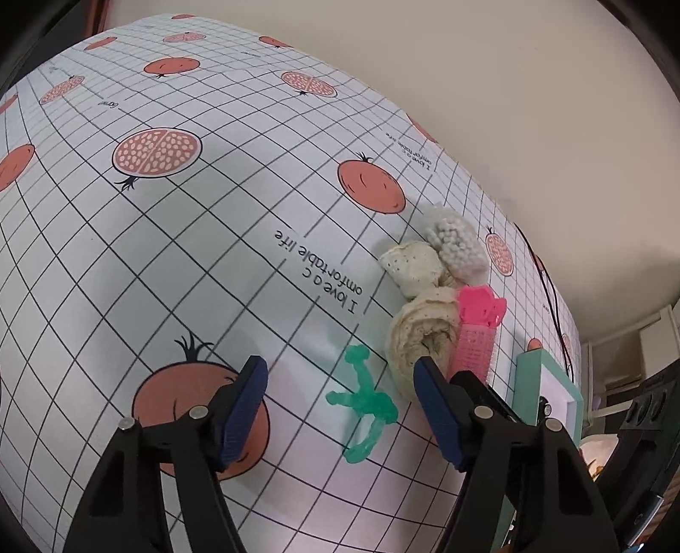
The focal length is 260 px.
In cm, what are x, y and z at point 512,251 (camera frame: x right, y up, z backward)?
(24.4, 3.8, -31.1)

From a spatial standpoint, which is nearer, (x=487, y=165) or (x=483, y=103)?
(x=483, y=103)

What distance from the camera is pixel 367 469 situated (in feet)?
0.36

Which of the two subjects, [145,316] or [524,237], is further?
[524,237]

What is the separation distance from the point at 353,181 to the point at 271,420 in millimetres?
175

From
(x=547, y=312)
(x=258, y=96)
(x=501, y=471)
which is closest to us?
(x=501, y=471)

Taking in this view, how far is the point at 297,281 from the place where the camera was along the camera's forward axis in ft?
0.46

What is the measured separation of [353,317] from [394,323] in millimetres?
27

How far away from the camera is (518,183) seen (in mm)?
315

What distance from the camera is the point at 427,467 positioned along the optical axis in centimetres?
12.6

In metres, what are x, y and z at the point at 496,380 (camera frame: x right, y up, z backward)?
(0.140, -0.091, -0.189)

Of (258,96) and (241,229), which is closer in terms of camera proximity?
(241,229)

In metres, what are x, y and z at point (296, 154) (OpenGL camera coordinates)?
(-0.033, 0.093, -0.183)

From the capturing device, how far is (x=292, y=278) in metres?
0.14

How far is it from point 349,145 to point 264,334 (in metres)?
0.18

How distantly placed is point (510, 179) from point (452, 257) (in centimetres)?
28.1

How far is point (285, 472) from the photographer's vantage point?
0.10m

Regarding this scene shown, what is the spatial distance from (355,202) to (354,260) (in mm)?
50

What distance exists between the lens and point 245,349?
0.11 m

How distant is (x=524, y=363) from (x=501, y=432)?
0.664ft

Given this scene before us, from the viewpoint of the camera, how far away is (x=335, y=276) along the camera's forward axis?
15.3 cm

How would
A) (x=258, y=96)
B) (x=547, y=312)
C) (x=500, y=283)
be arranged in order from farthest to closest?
(x=547, y=312) → (x=500, y=283) → (x=258, y=96)

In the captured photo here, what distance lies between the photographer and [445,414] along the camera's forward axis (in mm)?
74
